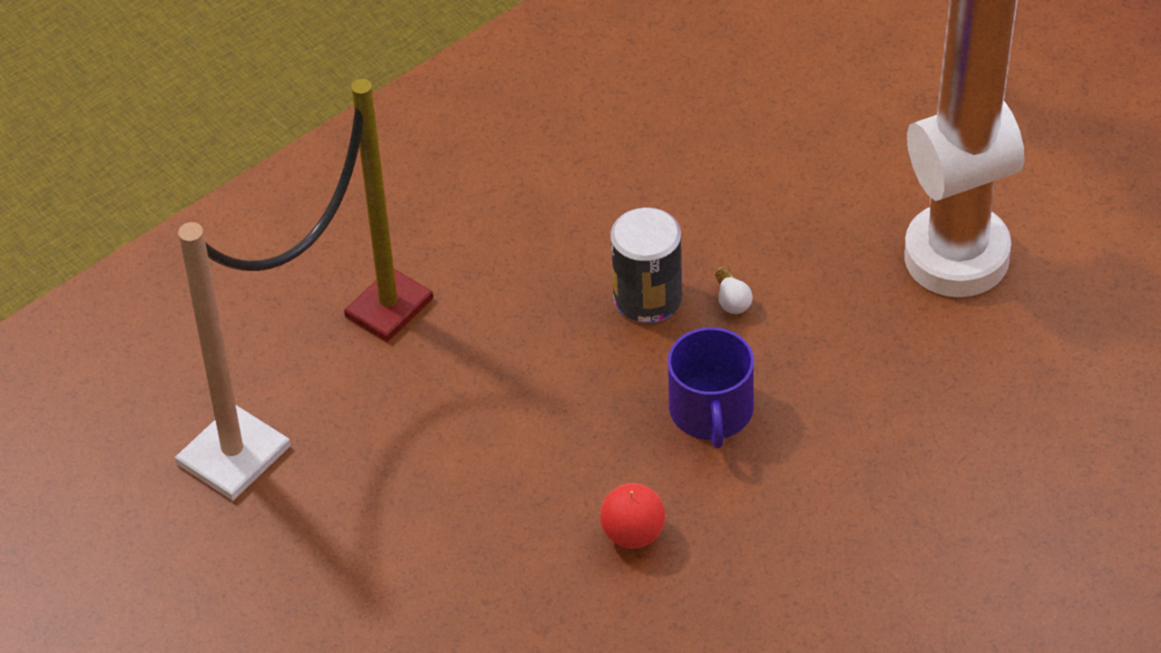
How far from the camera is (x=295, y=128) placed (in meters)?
4.746

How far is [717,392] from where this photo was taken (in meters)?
3.384

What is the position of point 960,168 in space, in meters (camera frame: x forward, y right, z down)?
(3.406, 0.390, -0.163)

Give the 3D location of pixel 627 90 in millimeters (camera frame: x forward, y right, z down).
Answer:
(3766, 53, -269)

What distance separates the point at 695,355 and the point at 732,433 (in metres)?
0.092

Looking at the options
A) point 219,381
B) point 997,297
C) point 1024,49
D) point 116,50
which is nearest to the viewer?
point 219,381

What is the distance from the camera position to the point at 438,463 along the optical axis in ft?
11.266

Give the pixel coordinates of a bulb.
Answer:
[733,292]

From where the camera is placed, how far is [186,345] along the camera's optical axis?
11.641ft

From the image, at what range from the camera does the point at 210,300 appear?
3.245 meters

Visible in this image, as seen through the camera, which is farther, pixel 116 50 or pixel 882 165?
pixel 116 50

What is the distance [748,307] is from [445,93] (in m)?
0.476

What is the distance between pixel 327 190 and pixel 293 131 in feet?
3.519

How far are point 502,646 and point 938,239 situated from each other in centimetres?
66.0

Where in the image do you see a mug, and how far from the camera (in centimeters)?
(711, 384), 348.3 centimeters

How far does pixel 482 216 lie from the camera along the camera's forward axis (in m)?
3.651

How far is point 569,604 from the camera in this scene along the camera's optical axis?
3.314 metres

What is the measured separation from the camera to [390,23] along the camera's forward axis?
4875mm

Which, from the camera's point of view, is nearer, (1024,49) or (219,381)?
(219,381)
